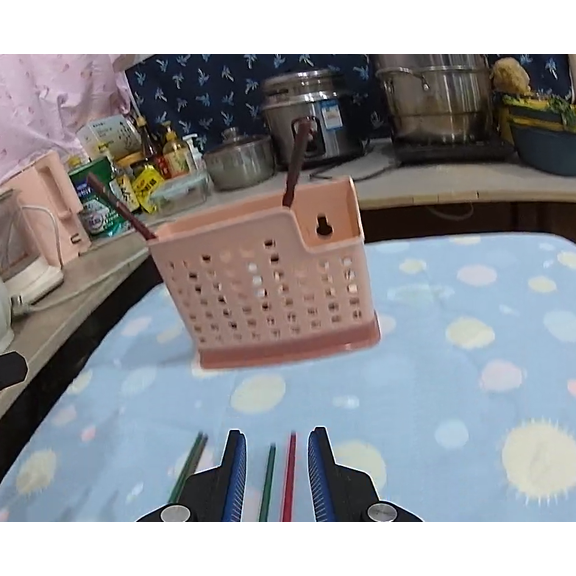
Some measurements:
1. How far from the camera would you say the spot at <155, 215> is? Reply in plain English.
96.6 cm.
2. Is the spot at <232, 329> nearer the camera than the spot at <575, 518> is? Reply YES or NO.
NO
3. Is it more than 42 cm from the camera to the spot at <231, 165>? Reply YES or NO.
YES
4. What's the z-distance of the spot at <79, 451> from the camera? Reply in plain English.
About 31.3 cm from the camera.
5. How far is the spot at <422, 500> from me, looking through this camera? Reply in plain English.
That's 20.0 cm.
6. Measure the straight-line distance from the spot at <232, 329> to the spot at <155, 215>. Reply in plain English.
It's about 72.4 cm.
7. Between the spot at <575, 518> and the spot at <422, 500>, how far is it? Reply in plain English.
About 10.8 cm apart.
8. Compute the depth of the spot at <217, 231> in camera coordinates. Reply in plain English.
Maybe 30.1 cm.
